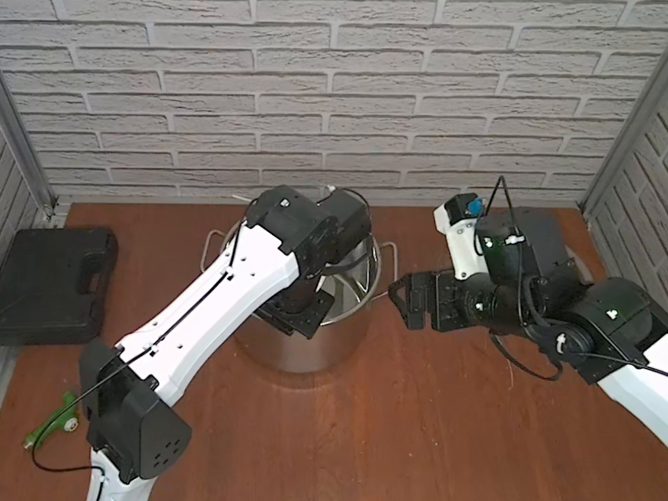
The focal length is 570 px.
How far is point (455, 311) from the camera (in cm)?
62.3
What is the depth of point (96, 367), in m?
0.49
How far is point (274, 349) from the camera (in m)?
0.98
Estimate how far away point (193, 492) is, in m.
0.85
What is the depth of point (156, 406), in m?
0.47
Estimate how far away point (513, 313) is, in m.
0.54
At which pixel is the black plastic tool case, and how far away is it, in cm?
(51, 289), 101.2 cm
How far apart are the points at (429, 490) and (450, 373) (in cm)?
20.5
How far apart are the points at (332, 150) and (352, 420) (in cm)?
54.1
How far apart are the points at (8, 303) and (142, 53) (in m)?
0.49
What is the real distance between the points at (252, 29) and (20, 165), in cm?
55.2
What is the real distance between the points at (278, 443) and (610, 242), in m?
0.83
